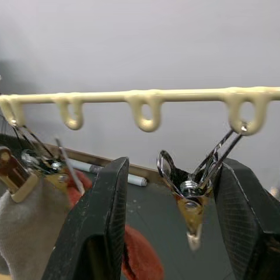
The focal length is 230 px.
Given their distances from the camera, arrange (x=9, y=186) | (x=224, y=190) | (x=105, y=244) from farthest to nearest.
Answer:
(x=9, y=186), (x=224, y=190), (x=105, y=244)

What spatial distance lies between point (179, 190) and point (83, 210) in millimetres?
52

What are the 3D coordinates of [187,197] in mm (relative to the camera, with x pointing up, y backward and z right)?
(-25, -101, 21)

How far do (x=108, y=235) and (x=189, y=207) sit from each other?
5.2 centimetres

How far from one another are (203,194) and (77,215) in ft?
0.18

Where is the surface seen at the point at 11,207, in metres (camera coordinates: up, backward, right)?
(-0.041, -0.141, -0.078)

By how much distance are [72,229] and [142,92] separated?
0.190 ft

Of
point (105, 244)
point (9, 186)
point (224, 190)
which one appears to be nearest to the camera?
point (105, 244)

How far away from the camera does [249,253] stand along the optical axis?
0.211ft

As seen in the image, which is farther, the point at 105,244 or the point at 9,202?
the point at 9,202

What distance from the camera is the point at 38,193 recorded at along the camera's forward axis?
150mm

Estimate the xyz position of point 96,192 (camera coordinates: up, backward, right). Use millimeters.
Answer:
(-17, -73, -14)

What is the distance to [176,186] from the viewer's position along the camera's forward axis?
0.345 ft

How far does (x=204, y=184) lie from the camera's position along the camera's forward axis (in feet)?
0.32

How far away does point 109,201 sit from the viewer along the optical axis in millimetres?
69

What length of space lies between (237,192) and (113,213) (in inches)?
1.59

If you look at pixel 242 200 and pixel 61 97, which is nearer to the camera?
pixel 242 200

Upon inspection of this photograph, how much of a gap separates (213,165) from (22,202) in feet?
0.39

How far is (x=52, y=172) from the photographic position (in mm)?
138

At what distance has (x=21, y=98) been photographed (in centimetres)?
11.5

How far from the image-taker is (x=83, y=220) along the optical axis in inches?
2.51

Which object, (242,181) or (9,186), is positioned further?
(9,186)

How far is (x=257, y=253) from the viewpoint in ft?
0.20
